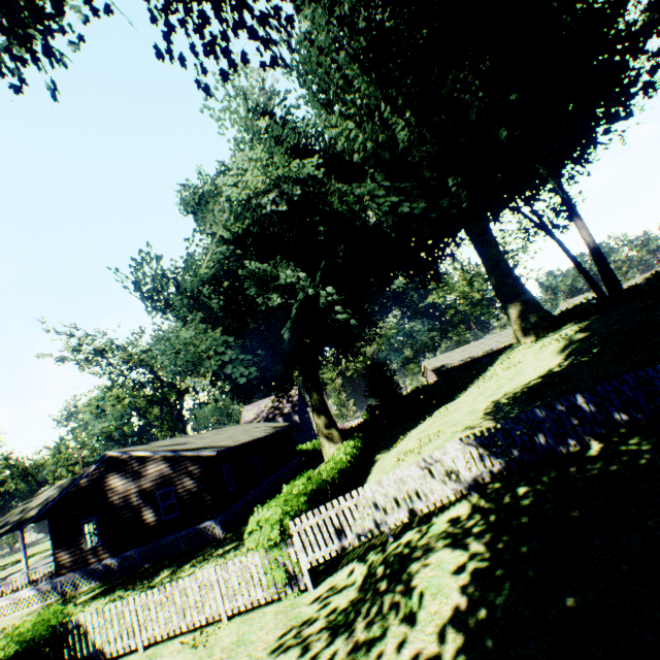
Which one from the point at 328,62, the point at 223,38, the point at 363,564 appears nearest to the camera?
the point at 223,38

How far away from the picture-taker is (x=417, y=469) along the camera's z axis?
898 centimetres

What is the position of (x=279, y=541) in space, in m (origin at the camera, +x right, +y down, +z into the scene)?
(-1.37, 5.81, 9.05)

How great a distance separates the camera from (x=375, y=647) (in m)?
5.94

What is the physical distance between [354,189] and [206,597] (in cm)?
2081

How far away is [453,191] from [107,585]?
27731 mm

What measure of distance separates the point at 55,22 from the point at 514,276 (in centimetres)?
2467

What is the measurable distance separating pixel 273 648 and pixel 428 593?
3.59 meters

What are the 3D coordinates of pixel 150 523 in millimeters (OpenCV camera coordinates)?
(-10344, 11115, 18969)

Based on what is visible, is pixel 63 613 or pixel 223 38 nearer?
pixel 223 38

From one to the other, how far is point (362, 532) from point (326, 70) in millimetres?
18312

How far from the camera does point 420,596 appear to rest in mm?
6465

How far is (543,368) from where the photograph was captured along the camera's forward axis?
54.2ft

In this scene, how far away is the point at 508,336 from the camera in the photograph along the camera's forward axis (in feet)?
171

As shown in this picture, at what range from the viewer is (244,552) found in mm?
14266

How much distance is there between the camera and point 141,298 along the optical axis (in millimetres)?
18438

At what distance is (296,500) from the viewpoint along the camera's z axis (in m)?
10.5

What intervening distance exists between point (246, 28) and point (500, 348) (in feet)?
176

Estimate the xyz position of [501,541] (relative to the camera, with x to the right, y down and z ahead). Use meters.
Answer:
(3.53, 4.35, 6.78)

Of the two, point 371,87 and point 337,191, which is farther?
point 337,191

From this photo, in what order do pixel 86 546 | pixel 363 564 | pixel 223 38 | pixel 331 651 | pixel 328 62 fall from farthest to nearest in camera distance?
pixel 86 546 → pixel 328 62 → pixel 363 564 → pixel 223 38 → pixel 331 651

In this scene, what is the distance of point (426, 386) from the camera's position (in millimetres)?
42031

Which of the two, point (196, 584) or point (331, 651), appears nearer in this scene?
point (331, 651)
